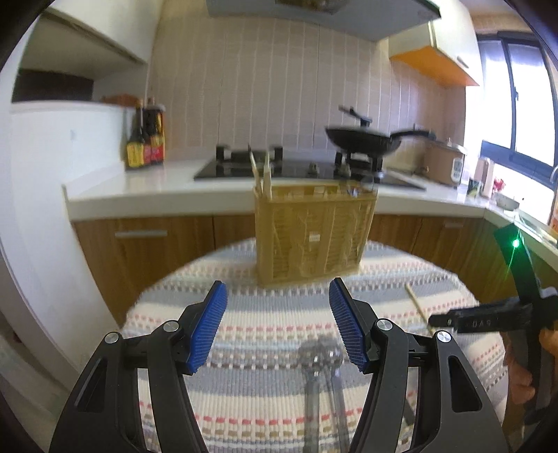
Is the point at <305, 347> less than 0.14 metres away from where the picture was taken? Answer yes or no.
no

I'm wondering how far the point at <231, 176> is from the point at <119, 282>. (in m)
0.426

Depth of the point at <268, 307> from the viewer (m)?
0.289

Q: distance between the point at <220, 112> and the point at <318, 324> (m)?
0.914

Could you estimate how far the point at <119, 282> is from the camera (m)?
0.458

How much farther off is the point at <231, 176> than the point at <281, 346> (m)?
0.272

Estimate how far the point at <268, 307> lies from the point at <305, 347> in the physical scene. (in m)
0.083

